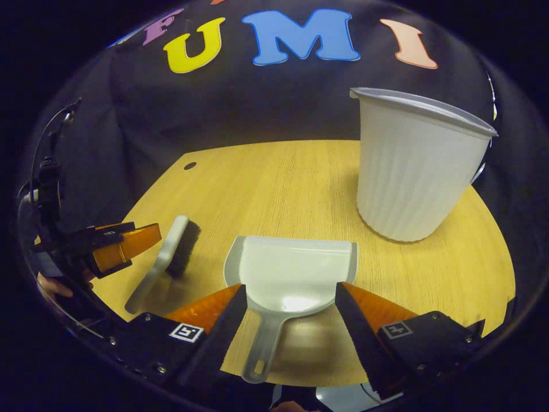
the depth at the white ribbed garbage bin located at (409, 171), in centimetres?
15.0cm
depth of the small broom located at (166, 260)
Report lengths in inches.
10.2in
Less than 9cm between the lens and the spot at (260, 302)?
no
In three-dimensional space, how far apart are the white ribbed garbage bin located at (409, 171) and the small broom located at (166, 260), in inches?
14.0in
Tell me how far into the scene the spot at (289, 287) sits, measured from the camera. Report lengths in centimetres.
22.3cm
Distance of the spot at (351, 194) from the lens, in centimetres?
33.9cm
